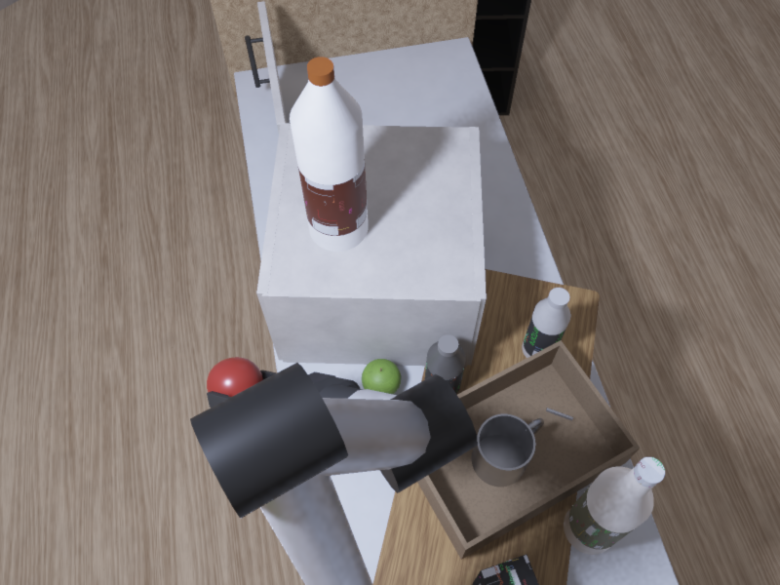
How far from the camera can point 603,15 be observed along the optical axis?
8.350 feet

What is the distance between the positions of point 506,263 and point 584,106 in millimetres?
1224

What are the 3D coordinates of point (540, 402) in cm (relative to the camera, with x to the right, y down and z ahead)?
(24.4, 17.8, 117.7)

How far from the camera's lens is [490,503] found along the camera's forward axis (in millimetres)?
1096

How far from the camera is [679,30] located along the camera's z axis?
2.504 metres

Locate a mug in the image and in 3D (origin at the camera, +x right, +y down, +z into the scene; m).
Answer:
(504, 448), at (0.179, 0.245, 1.134)

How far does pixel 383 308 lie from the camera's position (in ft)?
3.424

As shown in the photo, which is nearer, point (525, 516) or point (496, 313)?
point (525, 516)

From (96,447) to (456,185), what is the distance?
118.4 centimetres

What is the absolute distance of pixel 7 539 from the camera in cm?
166.6

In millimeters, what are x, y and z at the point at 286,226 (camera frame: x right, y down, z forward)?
(-155, -98, 1081)

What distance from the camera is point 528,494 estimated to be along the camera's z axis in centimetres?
110.2

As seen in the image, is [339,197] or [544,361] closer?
[339,197]

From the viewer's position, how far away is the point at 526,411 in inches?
46.00

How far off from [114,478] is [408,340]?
987 mm

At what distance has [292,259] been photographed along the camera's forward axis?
3.452ft

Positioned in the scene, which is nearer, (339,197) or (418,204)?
(339,197)

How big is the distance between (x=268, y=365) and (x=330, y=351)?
2.446ft
